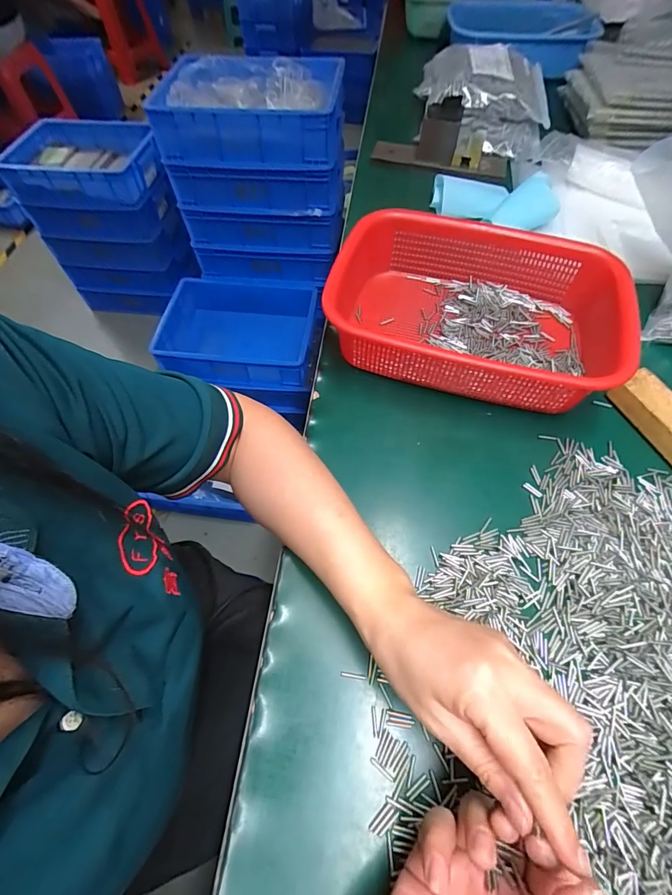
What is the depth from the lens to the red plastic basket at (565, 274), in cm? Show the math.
Edge pixels: (326, 280), (641, 343)
Physical size parallel to the image plane ≈ 34.0 cm
Size in pixels = √((641 - 326)² + (343 - 280)²) = 321 px
Focal length ≈ 400 px
Distance from the camera = focal length × physical size / size in pixels = 400 × 34.0 / 321 = 42.4 cm
